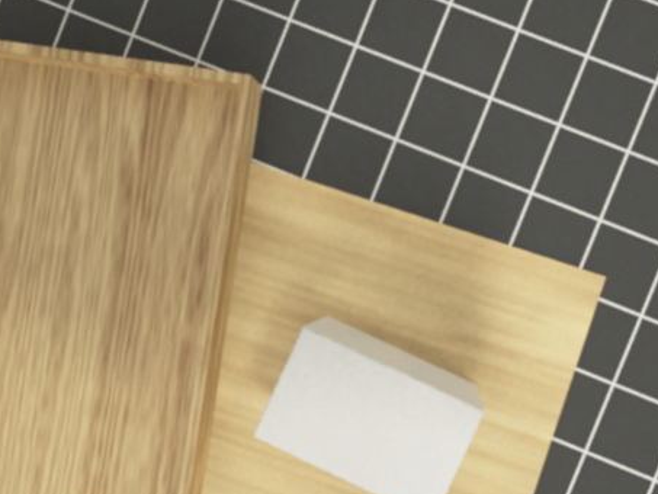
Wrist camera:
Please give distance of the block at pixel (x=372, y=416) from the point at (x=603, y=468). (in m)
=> 0.085
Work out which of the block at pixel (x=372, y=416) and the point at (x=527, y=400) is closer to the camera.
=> block at pixel (x=372, y=416)
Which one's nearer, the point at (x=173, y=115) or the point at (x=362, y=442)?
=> point at (x=362, y=442)
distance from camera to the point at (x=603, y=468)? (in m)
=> 0.228
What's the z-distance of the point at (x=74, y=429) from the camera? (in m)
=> 0.249
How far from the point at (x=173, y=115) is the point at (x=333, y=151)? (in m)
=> 0.051
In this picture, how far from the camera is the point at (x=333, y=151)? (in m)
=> 0.243
